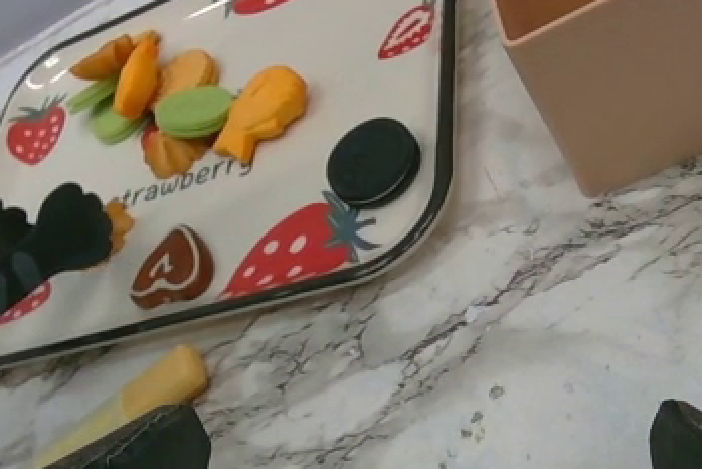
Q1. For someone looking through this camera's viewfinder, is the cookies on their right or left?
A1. left

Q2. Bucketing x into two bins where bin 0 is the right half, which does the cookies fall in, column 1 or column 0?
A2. column 1

